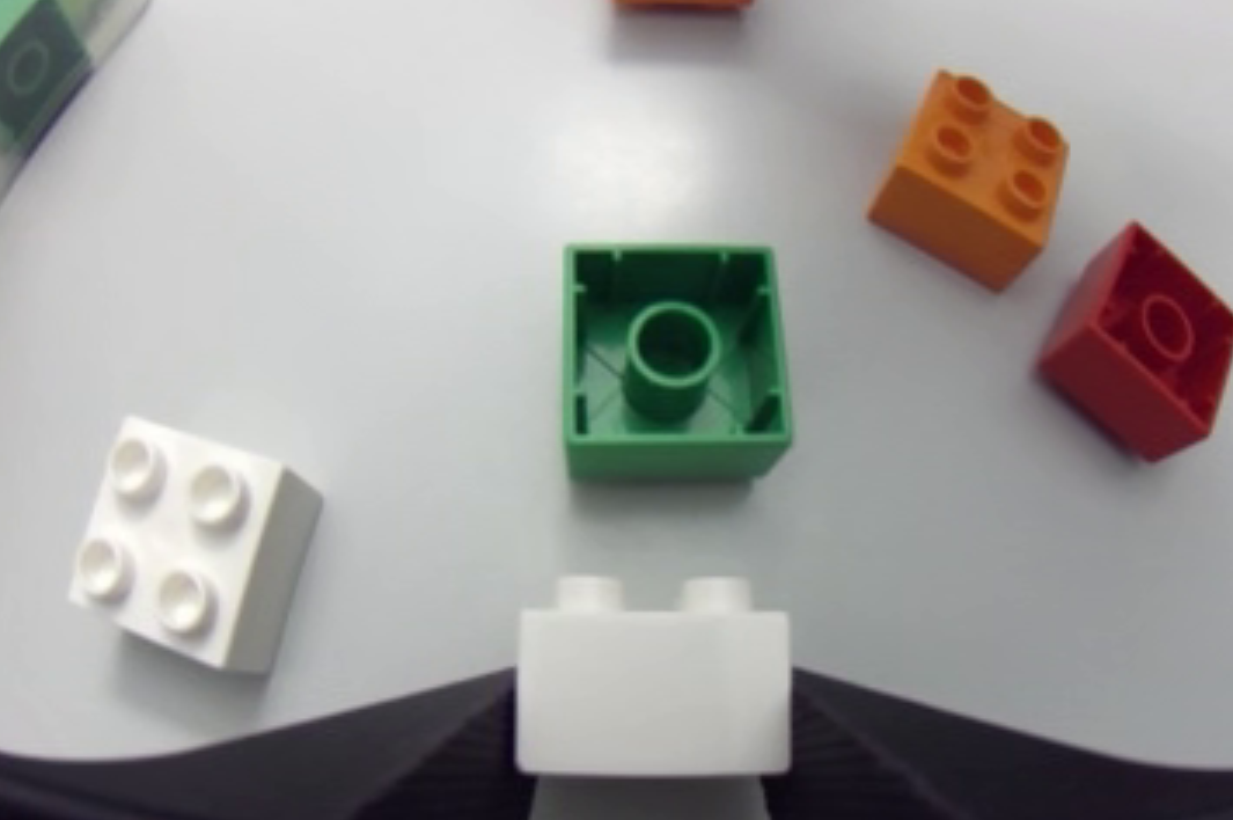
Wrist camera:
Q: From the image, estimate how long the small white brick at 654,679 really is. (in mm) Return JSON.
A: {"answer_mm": 32}
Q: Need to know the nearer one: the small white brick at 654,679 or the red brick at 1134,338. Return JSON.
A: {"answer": "small white brick"}
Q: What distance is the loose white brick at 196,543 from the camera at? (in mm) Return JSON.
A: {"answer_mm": 101}
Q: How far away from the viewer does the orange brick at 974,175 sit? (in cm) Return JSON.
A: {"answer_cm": 12.9}
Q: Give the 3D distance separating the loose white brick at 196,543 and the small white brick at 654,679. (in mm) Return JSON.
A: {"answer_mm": 69}
